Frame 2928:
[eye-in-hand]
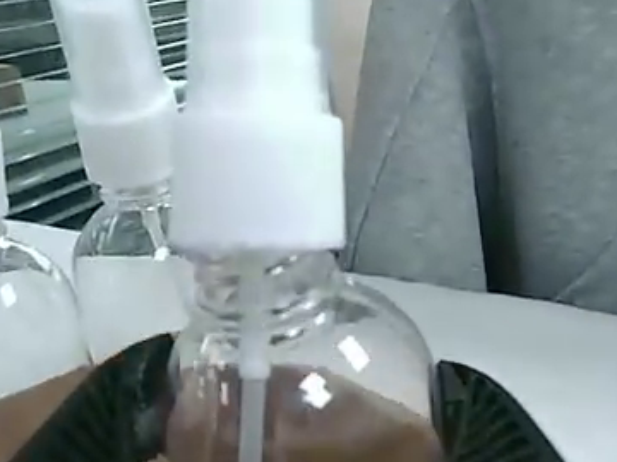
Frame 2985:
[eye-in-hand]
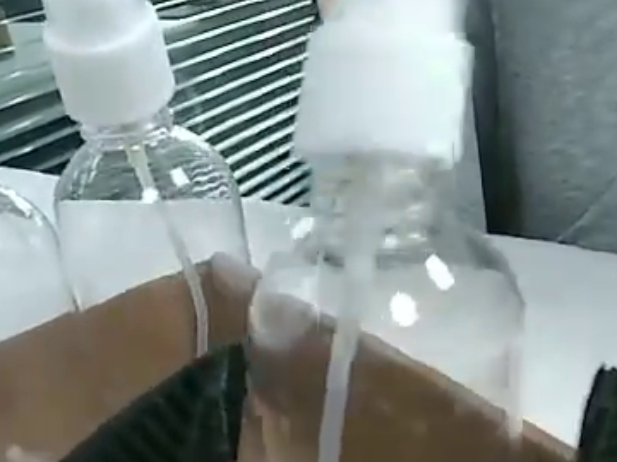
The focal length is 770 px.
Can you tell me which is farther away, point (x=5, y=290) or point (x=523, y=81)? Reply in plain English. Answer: I'd go with point (x=523, y=81).
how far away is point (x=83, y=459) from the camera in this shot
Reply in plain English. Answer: Estimated at 9.8 cm.
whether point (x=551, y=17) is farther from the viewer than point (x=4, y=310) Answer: yes
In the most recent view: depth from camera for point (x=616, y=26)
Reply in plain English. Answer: Somewhere near 26.7 cm.
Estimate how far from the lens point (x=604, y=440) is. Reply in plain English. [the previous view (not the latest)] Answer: About 24.9 cm from the camera.
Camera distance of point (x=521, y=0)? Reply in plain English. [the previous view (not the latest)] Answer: Roughly 28.5 cm.
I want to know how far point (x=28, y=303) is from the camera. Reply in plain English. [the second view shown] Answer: Its depth is about 16.4 cm.
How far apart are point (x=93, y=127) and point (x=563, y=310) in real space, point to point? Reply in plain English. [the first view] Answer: It's about 23.4 cm.
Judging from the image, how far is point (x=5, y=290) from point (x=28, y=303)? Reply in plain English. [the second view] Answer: Somewhere around 0.7 cm.
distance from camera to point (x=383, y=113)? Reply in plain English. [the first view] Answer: That's 33.6 cm.
